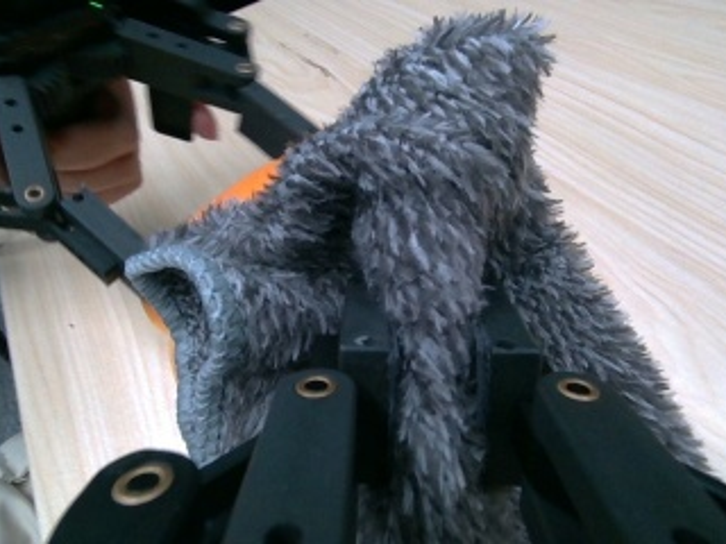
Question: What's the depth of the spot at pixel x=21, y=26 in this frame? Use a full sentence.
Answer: Relative to the camera, the spot at pixel x=21, y=26 sits at a depth of 0.162 m.

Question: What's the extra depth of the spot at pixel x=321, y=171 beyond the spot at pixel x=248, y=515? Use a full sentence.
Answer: The spot at pixel x=321, y=171 sits deeper in the scene than the spot at pixel x=248, y=515, by 0.039 m.

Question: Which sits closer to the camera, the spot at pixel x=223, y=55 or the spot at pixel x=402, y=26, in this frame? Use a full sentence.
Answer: Depth-wise, of the spot at pixel x=223, y=55 and the spot at pixel x=402, y=26, the nearer is the spot at pixel x=223, y=55.

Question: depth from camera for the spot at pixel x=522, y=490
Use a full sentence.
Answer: The estimated depth of the spot at pixel x=522, y=490 from the camera is 0.071 m.

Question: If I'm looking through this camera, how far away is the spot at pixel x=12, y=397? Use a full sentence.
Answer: The spot at pixel x=12, y=397 lies at roughly 1.097 m from the camera.

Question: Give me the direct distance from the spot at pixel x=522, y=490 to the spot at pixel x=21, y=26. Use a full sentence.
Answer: The vector from the spot at pixel x=522, y=490 to the spot at pixel x=21, y=26 has a length of 0.198 m.

